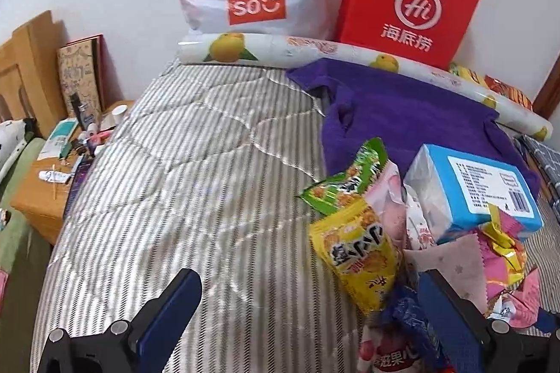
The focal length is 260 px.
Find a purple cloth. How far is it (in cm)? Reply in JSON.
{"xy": [400, 114], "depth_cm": 35.8}
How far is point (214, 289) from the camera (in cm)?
17.2
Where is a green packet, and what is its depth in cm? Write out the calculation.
Location: (348, 178)
Endpoints: (312, 208), (386, 151)
Apparent size = √((386 − 312)² + (208 − 151)²) = 93 px
True size ≈ 8.0 cm
Depth = focal length × true size / apparent size = 260 × 8.0 / 93 = 22.4 cm
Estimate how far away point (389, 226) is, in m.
0.202
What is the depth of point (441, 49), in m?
0.393
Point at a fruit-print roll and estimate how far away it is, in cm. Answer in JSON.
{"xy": [314, 50], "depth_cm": 35.2}
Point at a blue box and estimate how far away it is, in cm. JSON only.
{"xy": [476, 195], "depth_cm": 20.0}
